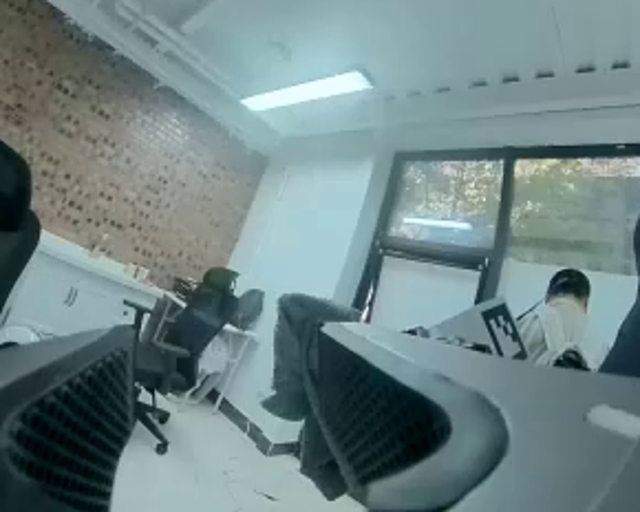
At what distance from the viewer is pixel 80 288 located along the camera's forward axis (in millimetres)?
1949

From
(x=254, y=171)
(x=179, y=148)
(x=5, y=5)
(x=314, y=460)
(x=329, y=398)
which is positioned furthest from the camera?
(x=254, y=171)

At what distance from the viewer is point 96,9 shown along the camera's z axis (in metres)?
1.74

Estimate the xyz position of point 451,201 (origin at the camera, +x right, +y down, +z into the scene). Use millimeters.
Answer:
(1052, -395, 2663)

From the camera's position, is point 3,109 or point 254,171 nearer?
point 3,109

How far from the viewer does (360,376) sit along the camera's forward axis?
10.6 centimetres

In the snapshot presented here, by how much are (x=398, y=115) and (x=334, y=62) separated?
0.71m

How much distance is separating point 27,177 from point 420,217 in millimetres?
2693

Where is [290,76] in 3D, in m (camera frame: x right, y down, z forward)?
(-0.198, -1.497, 2.524)

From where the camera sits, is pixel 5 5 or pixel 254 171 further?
pixel 254 171

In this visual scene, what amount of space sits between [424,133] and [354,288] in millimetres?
1408

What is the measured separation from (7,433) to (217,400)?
319.7cm

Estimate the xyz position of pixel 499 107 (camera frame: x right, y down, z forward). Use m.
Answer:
(1.324, -0.973, 2.175)

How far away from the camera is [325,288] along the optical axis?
2.70 meters

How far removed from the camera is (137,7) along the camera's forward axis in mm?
1681

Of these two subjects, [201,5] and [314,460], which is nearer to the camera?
[314,460]

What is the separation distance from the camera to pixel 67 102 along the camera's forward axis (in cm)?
186.6

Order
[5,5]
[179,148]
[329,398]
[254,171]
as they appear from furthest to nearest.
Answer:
[254,171]
[179,148]
[5,5]
[329,398]

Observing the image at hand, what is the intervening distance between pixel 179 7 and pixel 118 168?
1419 millimetres

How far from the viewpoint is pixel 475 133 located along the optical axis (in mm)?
2520

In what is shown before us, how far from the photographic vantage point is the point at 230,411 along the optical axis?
277.1 cm

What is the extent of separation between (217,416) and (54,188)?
229.0 cm

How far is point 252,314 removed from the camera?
2.95 metres
